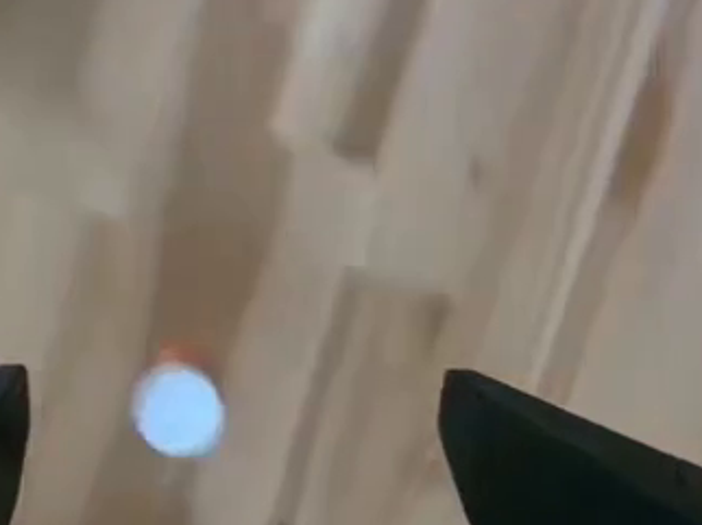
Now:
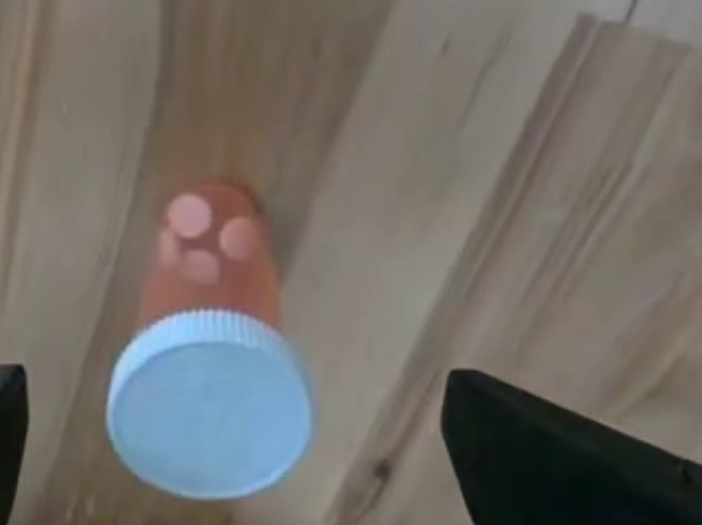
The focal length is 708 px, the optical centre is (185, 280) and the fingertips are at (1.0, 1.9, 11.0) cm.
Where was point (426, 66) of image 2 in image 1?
[281, 291]
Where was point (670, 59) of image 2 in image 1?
[390, 290]
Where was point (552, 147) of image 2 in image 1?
[344, 332]
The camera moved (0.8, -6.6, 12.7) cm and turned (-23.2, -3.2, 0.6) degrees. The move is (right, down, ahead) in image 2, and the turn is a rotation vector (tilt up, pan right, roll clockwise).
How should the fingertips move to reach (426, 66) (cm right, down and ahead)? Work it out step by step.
Same point in image 1: (281, 291)
Lens distortion: small
Corrected for the turn = (281, 291) rotated by (23.2, 3.2, -0.6) degrees = (330, -13)
Shift in x = 330 - 426 = -96 px
Pixels from centre = 330 - 185 = 145 px
Depth = (focal length × move right - pixels from centre × move ahead) / shift = (708 × 0.8 - 145 × 12.7) / (-96) = (566.4 - 1841.5) / (-96) = -1275.1 / (-96) = 13.3 cm
Right of the camera = (x - centre x) × depth / focal length = (426 - 185) × 13.3 / 708 = 4.5 cm
Down from the camera = (y - centre y) × depth / focal length = (66 - 280) × 13.3 / 708 = -4.0 cm
From the fingertips = (right, down, depth) - fingertips = (4.5, -4.0, 13.3) - (1.0, 1.9, 11.0) = (3.5, -5.9, 2.3) cm
Between the fingers? no
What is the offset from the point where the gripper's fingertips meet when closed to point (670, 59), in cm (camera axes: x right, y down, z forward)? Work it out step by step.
Same point in image 1: (390, 290)
Lens distortion: small
Corrected for the turn = (390, 290) rotated by (23.2, 3.2, -0.6) degrees = (452, -17)
Shift in x = 452 - 670 = -218 px
Pixels from centre = 452 - 185 = 267 px
Depth = (focal length × move right - pixels from centre × move ahead) / shift = (708 × 0.8 - 267 × 12.7) / (-218) = (566.4 - 3390.9) / (-218) = -2824.5 / (-218) = 13.0 cm
Right of the camera ≈ 9.1 cm
Down from the camera ≈ -4.1 cm
From the fingertips = (right, down, depth) - fingertips = (9.1, -4.1, 13.0) - (1.0, 1.9, 11.0) = (8.1, -6.0, 2.0) cm
Between the fingers? no
